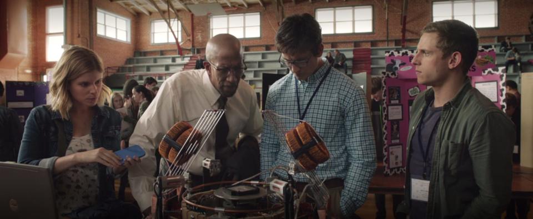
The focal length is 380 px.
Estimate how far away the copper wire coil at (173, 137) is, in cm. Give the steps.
Edges: (186, 121), (162, 157)
Real size ≈ 11.8 cm
Size in pixels = √((186 - 162)² + (157 - 121)²) = 43 px
Distance from the camera = focal length × real size / size in pixels = 380 × 11.8 / 43 = 104.3 cm
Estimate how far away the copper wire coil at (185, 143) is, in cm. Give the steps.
Edges: (198, 130), (172, 163)
Real size ≈ 11.6 cm
Size in pixels = √((198 - 172)² + (163 - 130)²) = 42 px
Distance from the camera = focal length × real size / size in pixels = 380 × 11.6 / 42 = 105.0 cm
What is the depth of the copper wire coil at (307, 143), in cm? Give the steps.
Edges: (292, 128), (318, 165)
Real size ≈ 11.8 cm
Size in pixels = √((318 - 292)² + (165 - 128)²) = 45 px
Distance from the camera = focal length × real size / size in pixels = 380 × 11.8 / 45 = 99.6 cm
